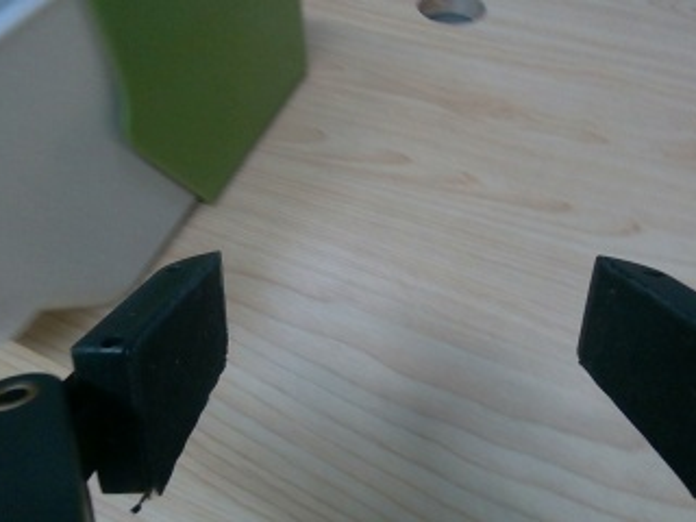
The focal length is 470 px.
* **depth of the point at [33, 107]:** 135 millimeters
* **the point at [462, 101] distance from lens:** 282 millimeters
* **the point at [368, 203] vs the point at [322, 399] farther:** the point at [368, 203]
